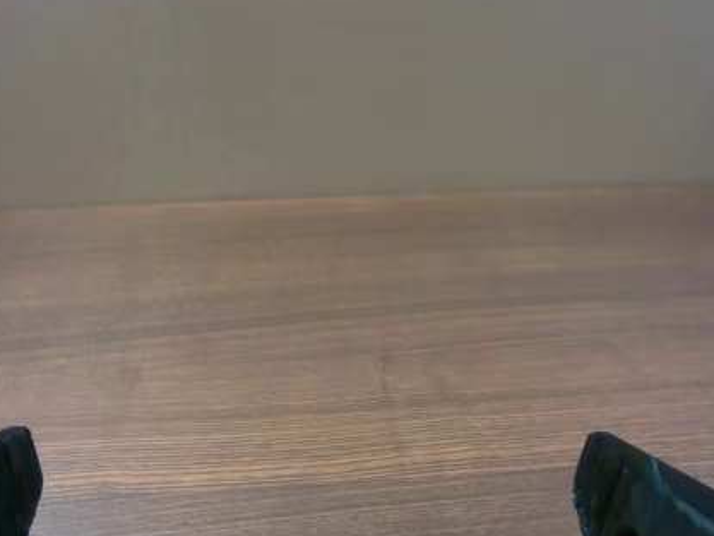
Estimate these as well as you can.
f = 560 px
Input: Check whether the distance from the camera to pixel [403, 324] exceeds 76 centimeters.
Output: no
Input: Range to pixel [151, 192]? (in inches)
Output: 23.6 inches
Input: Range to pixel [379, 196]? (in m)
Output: 0.632 meters
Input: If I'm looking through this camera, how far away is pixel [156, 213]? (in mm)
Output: 579 millimeters
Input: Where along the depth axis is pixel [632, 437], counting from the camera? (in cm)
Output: 33.3 centimeters
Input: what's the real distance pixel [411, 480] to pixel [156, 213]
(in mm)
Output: 408 millimeters
